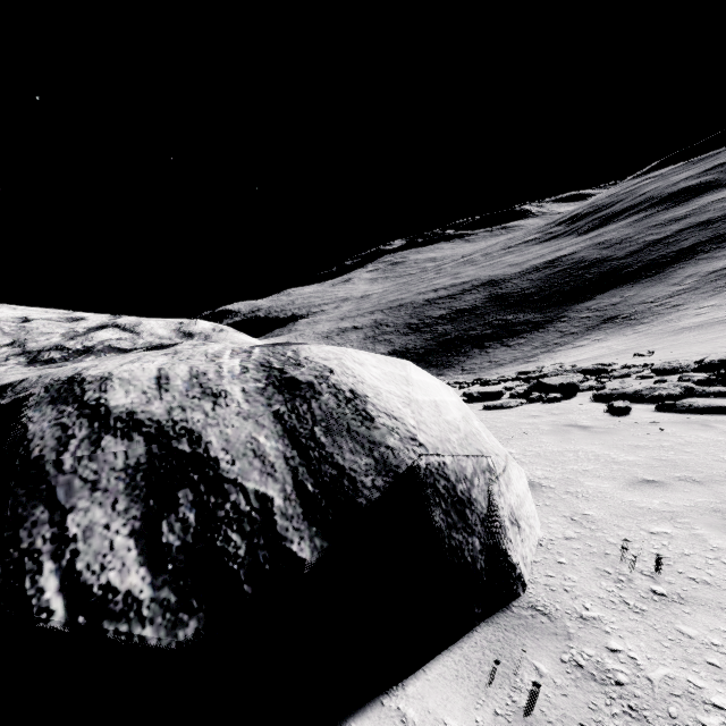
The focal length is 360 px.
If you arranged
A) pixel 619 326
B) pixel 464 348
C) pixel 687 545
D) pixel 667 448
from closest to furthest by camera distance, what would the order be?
1. pixel 687 545
2. pixel 667 448
3. pixel 619 326
4. pixel 464 348

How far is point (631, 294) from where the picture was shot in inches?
2216

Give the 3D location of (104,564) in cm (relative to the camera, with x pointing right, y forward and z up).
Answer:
(-131, 185, -102)

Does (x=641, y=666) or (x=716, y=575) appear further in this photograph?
(x=716, y=575)

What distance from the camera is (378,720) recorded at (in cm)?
197

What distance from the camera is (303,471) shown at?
2475 millimetres

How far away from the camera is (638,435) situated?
5941 millimetres

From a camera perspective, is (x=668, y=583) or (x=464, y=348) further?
(x=464, y=348)

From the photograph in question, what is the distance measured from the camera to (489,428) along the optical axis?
7707mm

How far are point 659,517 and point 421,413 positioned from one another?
253 centimetres

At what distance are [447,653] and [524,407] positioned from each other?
8.07 metres

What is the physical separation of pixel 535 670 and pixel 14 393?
3991mm

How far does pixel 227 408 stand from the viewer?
8.53 feet

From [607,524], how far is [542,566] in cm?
97

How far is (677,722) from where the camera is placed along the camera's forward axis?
1.77m

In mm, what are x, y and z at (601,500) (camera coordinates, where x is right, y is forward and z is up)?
(2566, 3900, -1481)

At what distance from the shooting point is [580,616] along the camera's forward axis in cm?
245

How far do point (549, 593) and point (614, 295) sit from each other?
71.3 metres

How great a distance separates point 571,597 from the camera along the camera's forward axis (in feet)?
8.63

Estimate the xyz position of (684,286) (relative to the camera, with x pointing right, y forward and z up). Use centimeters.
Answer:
(4219, 4762, 1005)

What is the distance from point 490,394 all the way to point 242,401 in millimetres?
10392

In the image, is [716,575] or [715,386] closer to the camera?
[716,575]

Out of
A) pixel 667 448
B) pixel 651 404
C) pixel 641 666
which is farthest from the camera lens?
pixel 651 404
